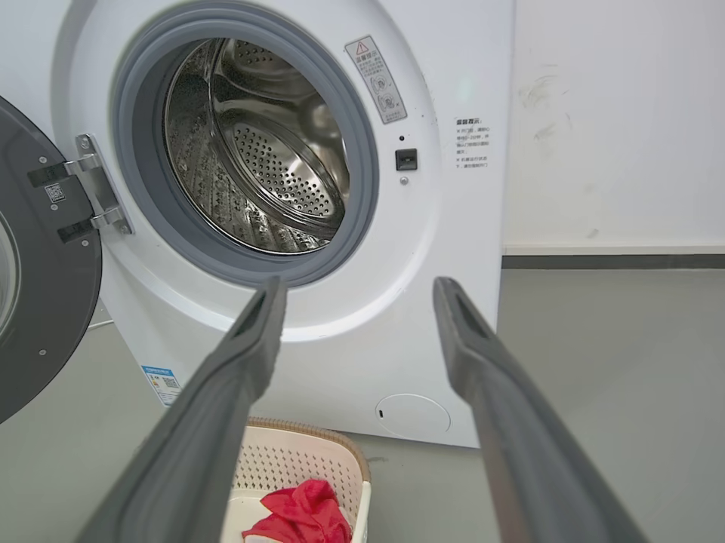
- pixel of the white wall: column 627, row 113
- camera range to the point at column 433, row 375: 526 mm
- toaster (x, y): toaster not found
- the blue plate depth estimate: no blue plate visible
